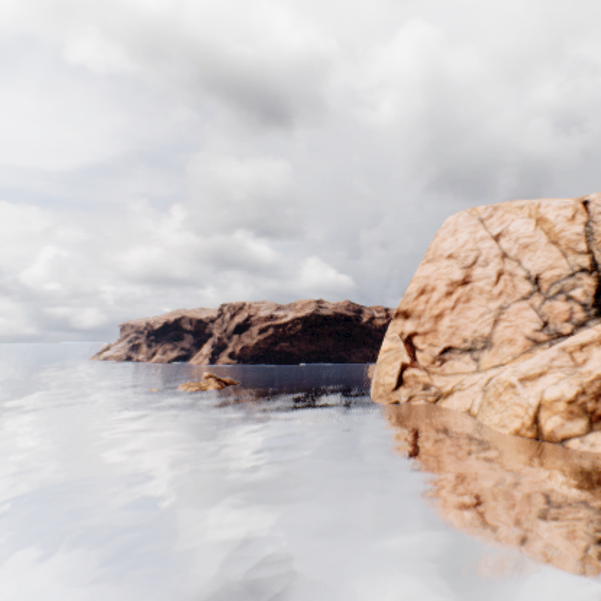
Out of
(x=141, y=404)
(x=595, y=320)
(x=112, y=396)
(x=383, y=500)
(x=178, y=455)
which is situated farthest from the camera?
(x=112, y=396)

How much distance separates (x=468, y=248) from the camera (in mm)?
66521

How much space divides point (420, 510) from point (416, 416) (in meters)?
23.6

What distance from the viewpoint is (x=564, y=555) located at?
17583 mm

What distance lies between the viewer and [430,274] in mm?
67225

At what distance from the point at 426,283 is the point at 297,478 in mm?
44141

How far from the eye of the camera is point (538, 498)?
2316 centimetres

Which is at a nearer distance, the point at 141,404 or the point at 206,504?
the point at 206,504

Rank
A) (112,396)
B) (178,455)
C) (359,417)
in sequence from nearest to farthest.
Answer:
(178,455) → (359,417) → (112,396)

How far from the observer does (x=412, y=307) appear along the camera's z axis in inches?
2585

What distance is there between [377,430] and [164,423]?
20426mm

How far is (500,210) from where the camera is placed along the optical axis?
221 ft

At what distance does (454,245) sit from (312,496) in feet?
169

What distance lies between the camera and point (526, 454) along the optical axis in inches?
1221

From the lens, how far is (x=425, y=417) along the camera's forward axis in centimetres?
4472

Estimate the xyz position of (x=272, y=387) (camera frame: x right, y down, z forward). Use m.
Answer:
(-3.39, 12.53, 71.96)

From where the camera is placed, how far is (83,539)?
2237 cm

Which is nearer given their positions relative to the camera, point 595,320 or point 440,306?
point 595,320

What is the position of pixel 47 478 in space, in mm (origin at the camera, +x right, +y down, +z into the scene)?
(-14753, 10398, 31618)

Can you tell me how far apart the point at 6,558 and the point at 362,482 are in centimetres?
1613

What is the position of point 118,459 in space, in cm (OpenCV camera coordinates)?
(-1196, 1056, 3503)

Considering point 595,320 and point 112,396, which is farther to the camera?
point 112,396

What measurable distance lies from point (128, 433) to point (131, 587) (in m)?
27.0
